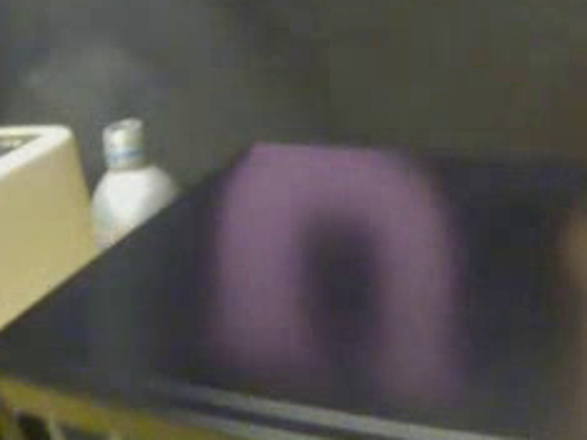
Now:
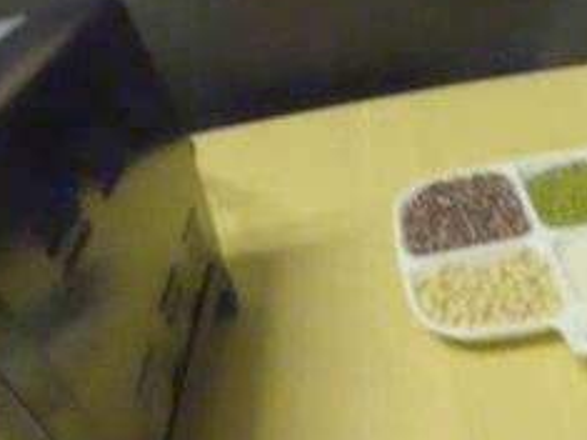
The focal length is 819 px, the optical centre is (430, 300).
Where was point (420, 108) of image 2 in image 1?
out of view
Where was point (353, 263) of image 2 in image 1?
out of view
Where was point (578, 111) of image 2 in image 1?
out of view
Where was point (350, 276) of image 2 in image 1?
out of view
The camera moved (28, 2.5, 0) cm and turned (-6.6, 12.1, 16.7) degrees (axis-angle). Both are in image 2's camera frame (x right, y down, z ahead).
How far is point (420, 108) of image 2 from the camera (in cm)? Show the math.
Same point in image 1: out of view, so can't triangulate
Estimated depth ≈ 59.6 cm
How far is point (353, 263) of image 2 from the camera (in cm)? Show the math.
Same point in image 1: out of view, so can't triangulate
Estimated depth ≈ 45.3 cm
